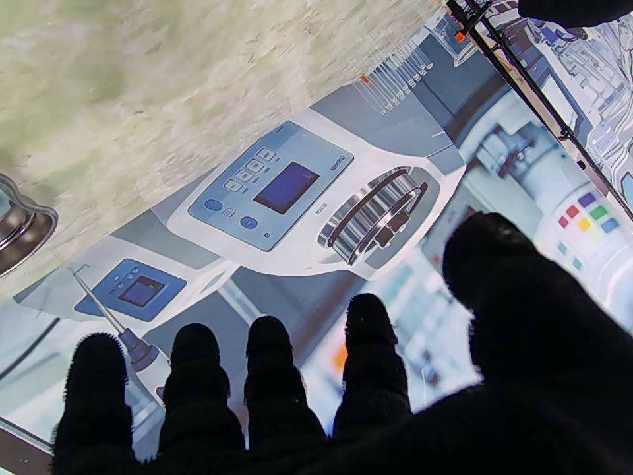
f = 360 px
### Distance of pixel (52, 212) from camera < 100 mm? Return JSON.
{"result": false}

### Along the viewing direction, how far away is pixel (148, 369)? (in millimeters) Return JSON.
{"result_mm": 502}

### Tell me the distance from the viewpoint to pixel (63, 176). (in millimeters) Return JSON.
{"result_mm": 264}

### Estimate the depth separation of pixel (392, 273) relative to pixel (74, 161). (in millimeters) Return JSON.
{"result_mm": 497}

